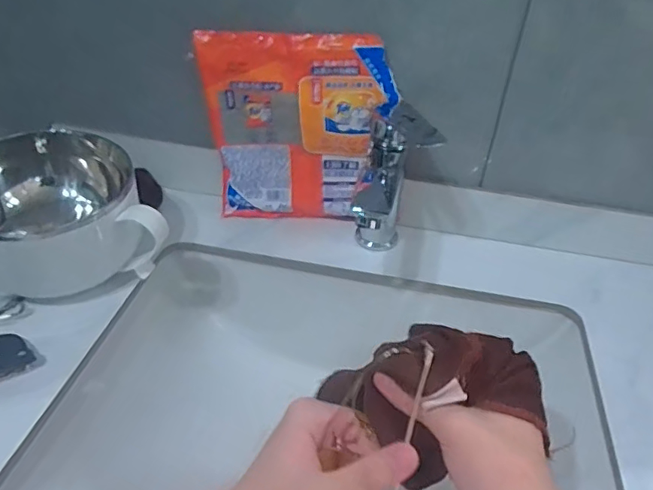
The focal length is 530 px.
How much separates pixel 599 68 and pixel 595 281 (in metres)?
0.226

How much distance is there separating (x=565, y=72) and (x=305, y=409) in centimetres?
40.1

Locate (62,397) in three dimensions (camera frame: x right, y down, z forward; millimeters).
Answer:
(-216, 126, 449)

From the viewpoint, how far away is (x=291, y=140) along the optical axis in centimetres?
58.6

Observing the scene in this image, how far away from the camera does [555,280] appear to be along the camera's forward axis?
1.859ft

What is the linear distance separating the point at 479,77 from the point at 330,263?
24.3 centimetres

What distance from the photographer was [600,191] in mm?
558

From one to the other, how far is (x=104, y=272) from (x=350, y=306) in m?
0.294

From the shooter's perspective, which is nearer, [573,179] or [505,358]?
[505,358]

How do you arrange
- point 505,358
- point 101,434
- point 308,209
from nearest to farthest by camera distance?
point 505,358 → point 101,434 → point 308,209

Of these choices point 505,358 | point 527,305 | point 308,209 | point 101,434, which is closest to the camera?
point 505,358

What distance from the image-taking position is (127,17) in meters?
0.763

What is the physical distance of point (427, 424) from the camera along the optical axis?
0.299 meters

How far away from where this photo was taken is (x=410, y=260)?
580 mm

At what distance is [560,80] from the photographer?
502 millimetres

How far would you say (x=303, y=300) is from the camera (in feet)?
2.154

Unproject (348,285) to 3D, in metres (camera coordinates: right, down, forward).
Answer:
(0.028, 0.051, 0.673)

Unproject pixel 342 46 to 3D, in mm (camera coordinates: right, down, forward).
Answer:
(16, -196, 518)

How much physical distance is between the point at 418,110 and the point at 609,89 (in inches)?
7.35

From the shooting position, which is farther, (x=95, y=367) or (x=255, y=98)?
(x=255, y=98)

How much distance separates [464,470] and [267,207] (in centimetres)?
39.4

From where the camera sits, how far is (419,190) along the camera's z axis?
0.585 m

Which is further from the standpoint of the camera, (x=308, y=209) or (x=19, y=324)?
(x=308, y=209)
